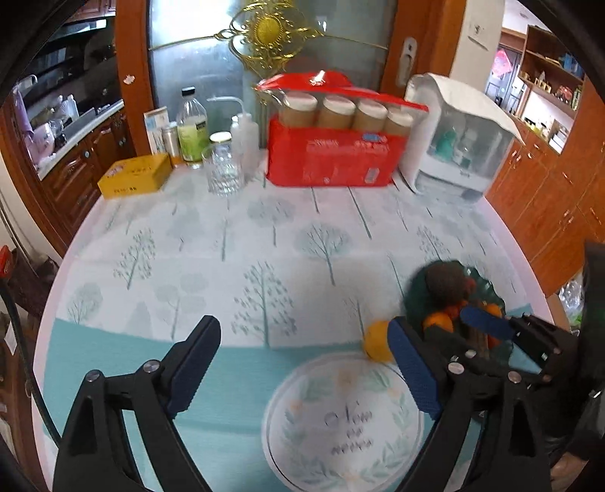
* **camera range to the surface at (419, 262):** 37.9 centimetres
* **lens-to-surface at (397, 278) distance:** 35.4 centimetres
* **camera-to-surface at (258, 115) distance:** 50.5 centimetres
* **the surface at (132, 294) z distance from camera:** 28.7 centimetres
